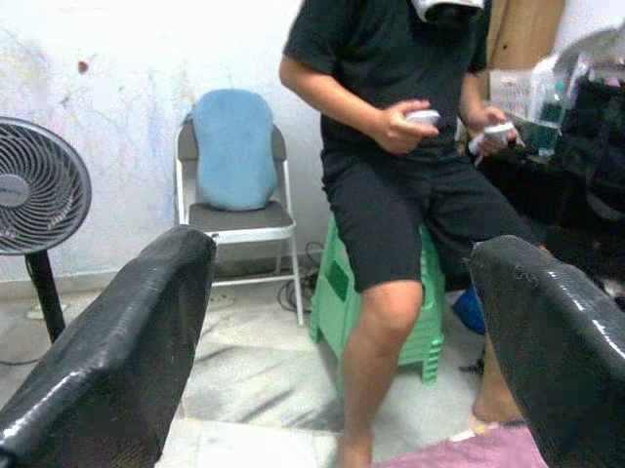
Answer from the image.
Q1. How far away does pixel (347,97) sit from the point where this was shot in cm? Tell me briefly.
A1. Pixel (347,97) has a depth from the camera of 85.4 cm.

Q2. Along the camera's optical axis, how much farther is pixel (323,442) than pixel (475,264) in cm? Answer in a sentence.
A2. Behind pixel (475,264), at a greater camera distance, sits pixel (323,442), by 90.9 cm.

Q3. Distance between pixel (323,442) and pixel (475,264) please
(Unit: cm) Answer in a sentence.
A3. A straight line from pixel (323,442) to pixel (475,264) would be 105.0 cm long.

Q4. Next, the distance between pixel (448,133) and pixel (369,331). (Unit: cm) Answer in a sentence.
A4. In the real scene, pixel (448,133) and pixel (369,331) are separated by 49.3 cm, point to point.

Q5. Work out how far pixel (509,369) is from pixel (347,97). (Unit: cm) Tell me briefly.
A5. Pixel (509,369) and pixel (347,97) are 83.1 cm apart.

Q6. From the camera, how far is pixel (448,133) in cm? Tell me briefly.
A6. Pixel (448,133) sits 93.0 cm from the camera.

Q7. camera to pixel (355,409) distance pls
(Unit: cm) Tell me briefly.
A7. The z-distance from the camera to pixel (355,409) is 89.3 cm.

